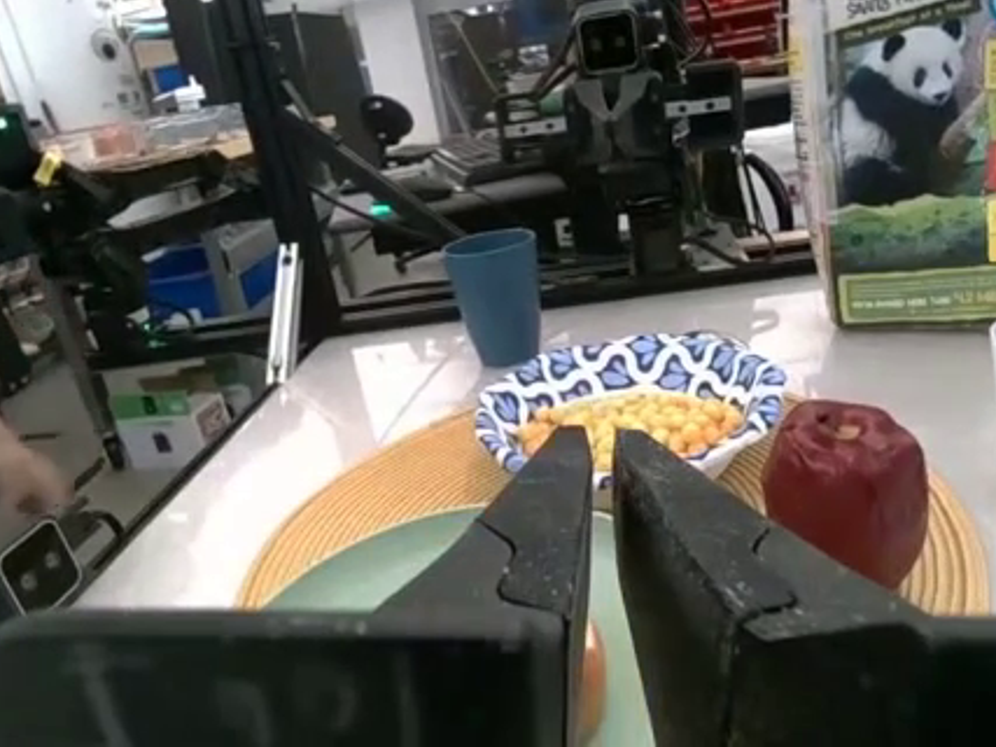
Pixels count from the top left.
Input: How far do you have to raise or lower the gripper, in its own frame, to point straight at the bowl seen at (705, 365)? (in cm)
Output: down by 13.5 cm
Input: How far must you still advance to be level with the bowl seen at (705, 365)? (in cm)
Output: ~35.4 cm
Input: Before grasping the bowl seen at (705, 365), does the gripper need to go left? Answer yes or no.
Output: no
